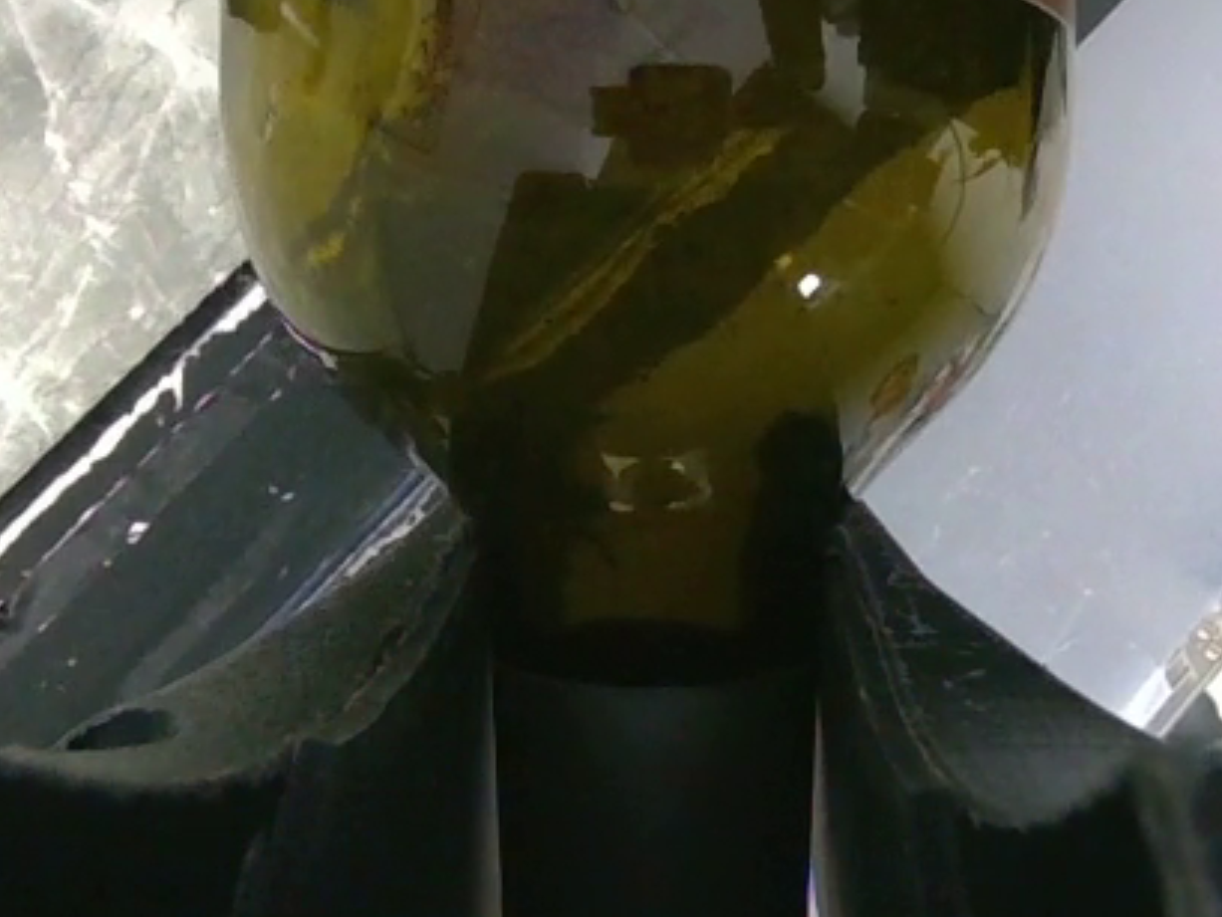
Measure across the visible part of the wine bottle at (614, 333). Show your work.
Actual size: about 5.6 cm
Endpoints: (303, 333), (993, 333)
Apparent size = 993 - 303 = 690 px
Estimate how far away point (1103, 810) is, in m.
0.039
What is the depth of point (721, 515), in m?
0.105
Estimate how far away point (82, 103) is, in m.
0.207
